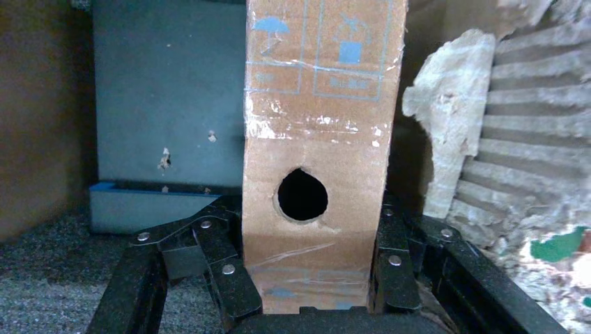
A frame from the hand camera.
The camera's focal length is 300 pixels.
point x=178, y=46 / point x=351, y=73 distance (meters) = 0.228
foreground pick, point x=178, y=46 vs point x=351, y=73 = point x=351, y=73
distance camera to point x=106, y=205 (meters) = 0.268
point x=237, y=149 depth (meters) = 0.291
